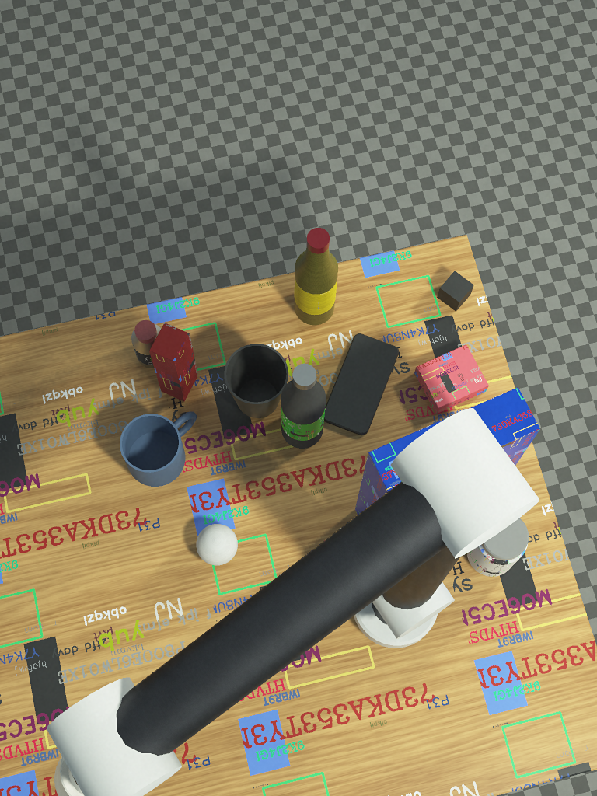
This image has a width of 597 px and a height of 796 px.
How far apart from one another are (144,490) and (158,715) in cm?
66.5

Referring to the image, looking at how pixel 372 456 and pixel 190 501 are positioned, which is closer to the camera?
pixel 372 456

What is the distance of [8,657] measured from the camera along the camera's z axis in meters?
1.645

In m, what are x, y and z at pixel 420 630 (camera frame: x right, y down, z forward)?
(0.162, 0.311, 1.627)

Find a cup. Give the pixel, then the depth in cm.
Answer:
[256, 378], 176.9 cm

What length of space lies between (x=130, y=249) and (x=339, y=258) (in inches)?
17.95

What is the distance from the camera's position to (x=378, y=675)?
64.64 inches

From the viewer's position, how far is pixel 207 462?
5.686ft

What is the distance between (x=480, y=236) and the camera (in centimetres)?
267.3

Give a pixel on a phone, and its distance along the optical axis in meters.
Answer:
(361, 384), 1.764 meters

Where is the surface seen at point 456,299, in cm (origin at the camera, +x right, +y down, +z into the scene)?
(23.1, -14.3, 177.8)

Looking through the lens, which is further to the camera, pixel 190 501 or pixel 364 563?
pixel 190 501

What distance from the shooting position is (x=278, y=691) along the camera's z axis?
1634 mm

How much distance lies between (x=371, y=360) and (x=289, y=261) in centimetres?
91.5

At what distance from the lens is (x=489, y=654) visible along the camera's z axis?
165.2 cm

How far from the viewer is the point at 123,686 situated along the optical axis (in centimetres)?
112.1

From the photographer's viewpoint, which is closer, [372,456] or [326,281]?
[372,456]

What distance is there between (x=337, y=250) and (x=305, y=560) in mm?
1665

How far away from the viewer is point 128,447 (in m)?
1.719
